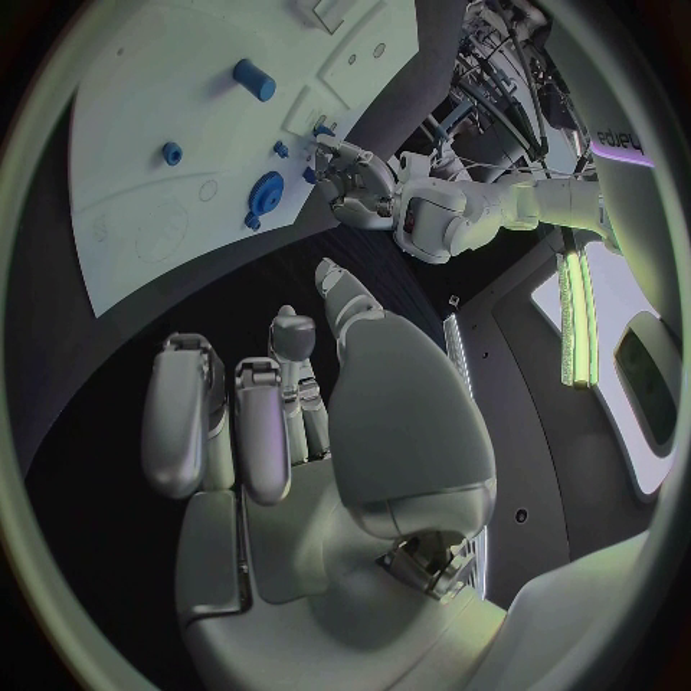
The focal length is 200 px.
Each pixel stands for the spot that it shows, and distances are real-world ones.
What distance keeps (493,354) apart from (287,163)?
84.19 inches

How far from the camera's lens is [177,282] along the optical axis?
22.1cm

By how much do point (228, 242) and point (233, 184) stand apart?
9.2 centimetres

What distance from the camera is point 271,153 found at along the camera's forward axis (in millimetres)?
194

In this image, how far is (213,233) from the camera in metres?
0.217

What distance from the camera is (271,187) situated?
9.17 inches

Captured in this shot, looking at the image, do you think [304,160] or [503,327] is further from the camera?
[503,327]

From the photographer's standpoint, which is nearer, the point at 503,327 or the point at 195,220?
the point at 195,220

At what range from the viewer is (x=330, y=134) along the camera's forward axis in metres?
0.208

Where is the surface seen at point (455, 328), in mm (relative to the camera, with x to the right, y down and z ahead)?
(1491, -165, 2248)

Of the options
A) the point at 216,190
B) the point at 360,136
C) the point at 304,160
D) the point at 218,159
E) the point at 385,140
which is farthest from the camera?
the point at 385,140

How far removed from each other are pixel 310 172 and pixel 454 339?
2.399 meters

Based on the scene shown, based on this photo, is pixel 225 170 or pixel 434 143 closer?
pixel 225 170

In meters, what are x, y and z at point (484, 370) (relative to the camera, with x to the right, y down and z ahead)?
(1.411, 0.203, 1.586)

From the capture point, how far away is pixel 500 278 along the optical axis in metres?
2.058

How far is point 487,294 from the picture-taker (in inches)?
82.93

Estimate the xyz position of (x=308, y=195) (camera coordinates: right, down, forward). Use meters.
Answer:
(-0.068, -0.257, 0.365)

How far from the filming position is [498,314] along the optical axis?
1.787 metres

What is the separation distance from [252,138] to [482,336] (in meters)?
2.387

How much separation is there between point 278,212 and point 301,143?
126mm

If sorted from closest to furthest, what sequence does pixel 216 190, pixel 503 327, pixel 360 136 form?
1. pixel 216 190
2. pixel 360 136
3. pixel 503 327

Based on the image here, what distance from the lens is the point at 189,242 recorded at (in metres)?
0.186

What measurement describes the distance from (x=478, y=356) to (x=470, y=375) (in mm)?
201
